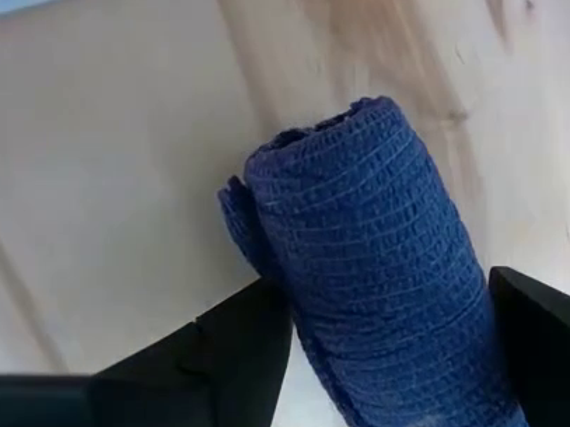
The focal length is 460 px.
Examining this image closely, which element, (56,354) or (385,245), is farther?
(56,354)

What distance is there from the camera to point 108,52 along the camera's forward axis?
96 millimetres

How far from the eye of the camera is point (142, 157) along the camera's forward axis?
0.099 m

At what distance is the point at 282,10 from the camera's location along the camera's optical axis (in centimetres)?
9.9

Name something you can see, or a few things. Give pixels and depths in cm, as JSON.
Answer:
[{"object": "dark blue bandage roll", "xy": [363, 261], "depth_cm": 8.1}]

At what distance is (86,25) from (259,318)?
6.7 cm

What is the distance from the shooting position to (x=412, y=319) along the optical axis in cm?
8.2

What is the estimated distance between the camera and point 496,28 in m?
0.105

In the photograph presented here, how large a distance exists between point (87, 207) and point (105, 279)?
15 mm

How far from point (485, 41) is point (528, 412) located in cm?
8.4

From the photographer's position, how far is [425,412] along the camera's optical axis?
3.34 inches

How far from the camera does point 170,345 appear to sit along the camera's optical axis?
6.9 cm

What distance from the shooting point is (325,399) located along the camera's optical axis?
11.0cm

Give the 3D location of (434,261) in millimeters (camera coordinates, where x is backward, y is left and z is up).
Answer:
(-81, -28, -9)

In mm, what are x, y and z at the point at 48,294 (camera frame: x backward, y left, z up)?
(-100, 48, -17)

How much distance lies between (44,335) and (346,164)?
0.072 metres

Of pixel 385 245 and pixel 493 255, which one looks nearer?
pixel 385 245
